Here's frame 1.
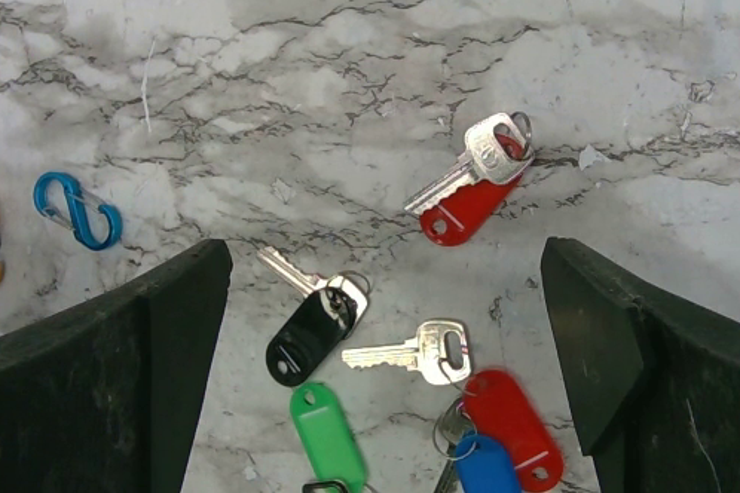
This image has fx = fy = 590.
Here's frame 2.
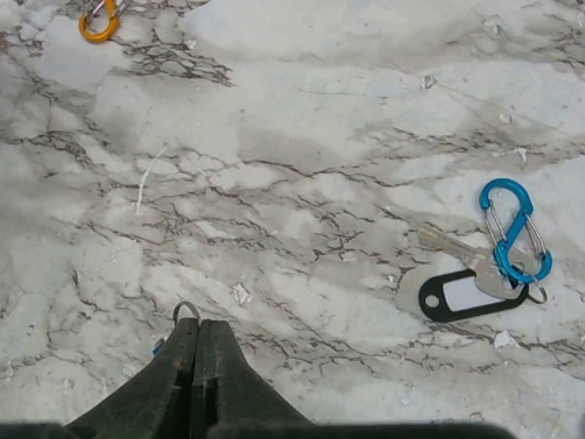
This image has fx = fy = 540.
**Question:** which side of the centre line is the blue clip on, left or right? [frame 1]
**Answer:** left

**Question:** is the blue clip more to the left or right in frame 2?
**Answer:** right

